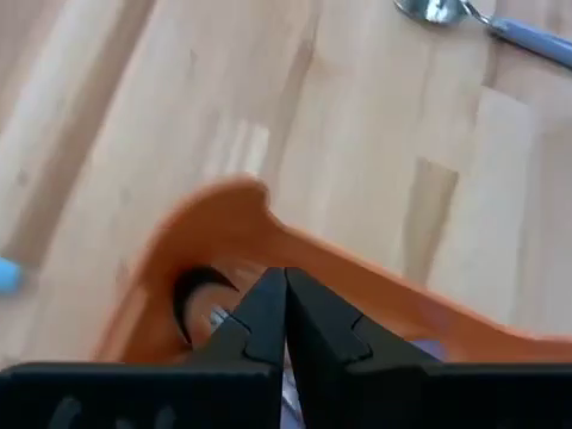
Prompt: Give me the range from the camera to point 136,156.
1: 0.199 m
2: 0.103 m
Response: 1: 0.199 m

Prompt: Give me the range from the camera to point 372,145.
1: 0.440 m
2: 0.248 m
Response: 2: 0.248 m

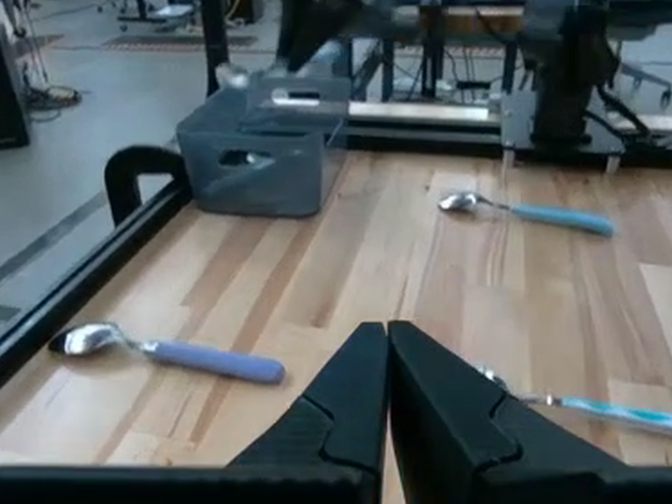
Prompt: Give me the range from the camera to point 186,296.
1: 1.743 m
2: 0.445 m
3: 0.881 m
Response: 2: 0.445 m

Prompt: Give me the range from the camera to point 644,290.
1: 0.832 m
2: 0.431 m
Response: 2: 0.431 m

